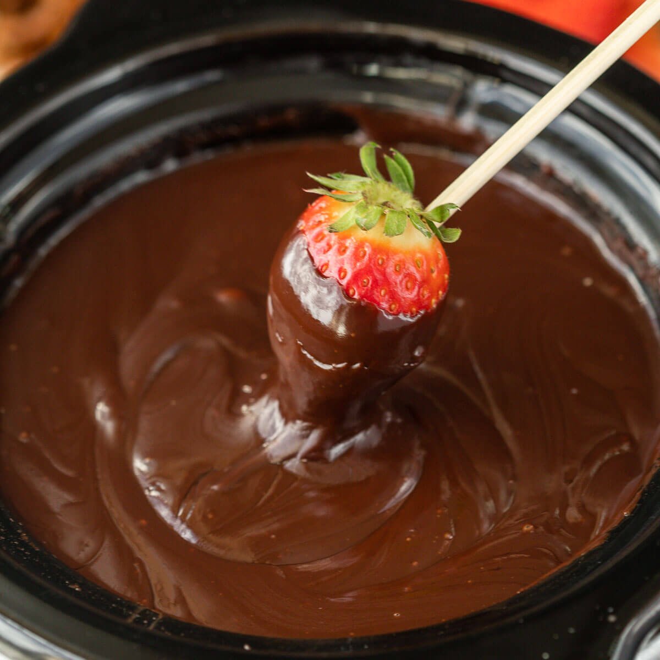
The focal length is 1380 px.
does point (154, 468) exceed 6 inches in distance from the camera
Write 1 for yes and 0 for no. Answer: 1
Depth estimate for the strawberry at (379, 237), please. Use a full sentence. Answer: The camera's distance to the strawberry at (379, 237) comes out to 10.1 inches.
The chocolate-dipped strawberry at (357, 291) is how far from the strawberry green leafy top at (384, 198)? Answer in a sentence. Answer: The distance of the strawberry green leafy top at (384, 198) from the chocolate-dipped strawberry at (357, 291) is about 0.7 inches.
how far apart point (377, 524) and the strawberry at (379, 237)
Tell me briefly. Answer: From point (377, 524) to the strawberry at (379, 237) it is 2.6 inches.
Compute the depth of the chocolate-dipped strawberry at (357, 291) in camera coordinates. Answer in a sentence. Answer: From where the picture was taken, the chocolate-dipped strawberry at (357, 291) is about 10.2 inches away.
